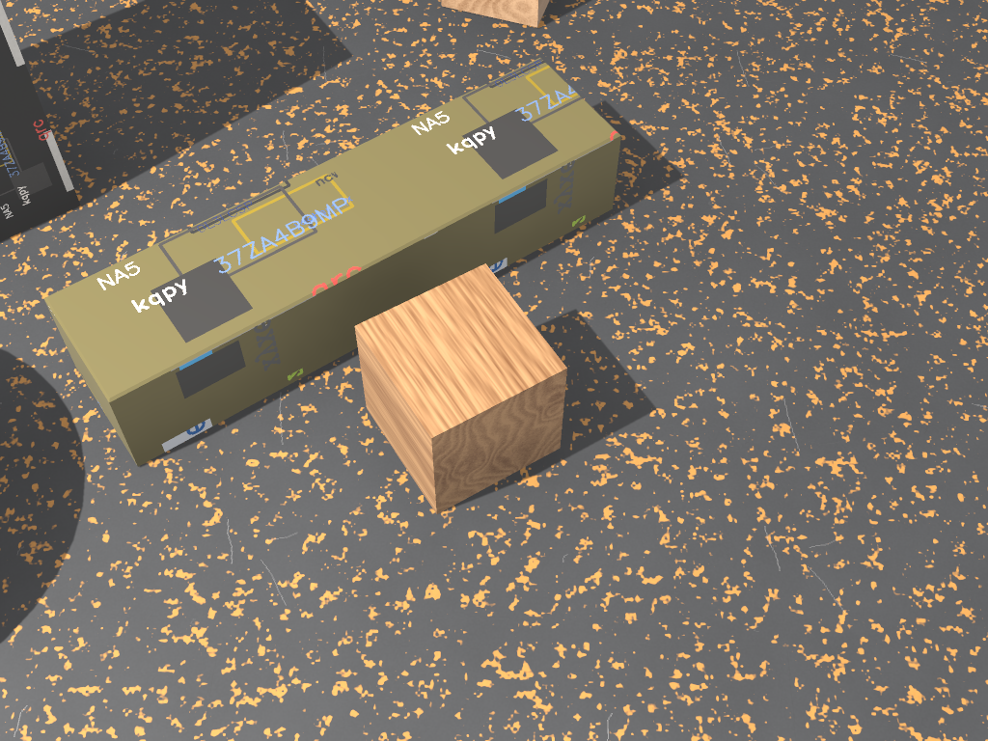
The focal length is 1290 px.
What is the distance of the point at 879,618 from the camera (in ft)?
1.244

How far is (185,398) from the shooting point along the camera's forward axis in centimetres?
39.6

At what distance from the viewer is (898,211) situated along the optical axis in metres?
0.467

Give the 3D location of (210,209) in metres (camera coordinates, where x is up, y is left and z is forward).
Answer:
(0.058, 0.102, 0.467)

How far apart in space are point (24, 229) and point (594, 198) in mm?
202

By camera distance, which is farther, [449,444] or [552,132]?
[552,132]

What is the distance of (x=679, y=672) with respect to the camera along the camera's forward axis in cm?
37.0

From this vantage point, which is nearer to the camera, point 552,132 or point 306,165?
point 552,132

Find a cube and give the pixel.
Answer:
(462, 386)

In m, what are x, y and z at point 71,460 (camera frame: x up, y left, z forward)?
(-0.028, 0.133, 0.408)

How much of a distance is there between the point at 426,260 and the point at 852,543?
0.160m

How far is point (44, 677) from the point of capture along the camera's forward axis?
14.50 inches

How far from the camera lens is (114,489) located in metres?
0.402

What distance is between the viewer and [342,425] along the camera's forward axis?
41.6cm

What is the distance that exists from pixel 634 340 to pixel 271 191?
13.0 centimetres

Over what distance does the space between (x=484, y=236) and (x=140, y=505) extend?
140 mm

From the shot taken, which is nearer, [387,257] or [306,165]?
[387,257]

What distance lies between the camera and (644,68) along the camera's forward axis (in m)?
0.508
